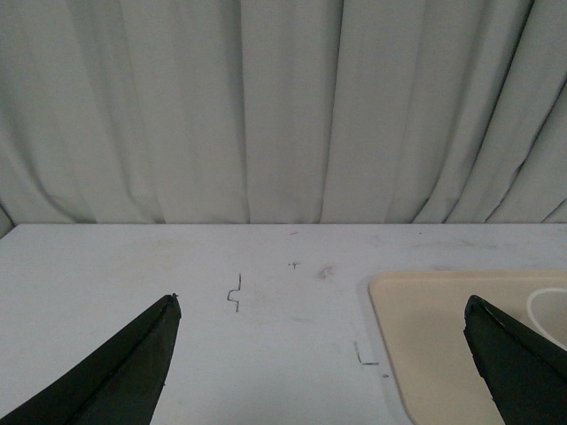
Prompt: Give an estimate of the distance between the spot at 333,357 and the spot at 377,182. I need it in inches.
Response: 11.2 inches

Prompt: What's the z-distance of the spot at 333,357 from the camera? I need it in inches.
Response: 15.0 inches

Prompt: From the camera, how far is the spot at 551,108? I need it in inches.
Response: 19.1 inches

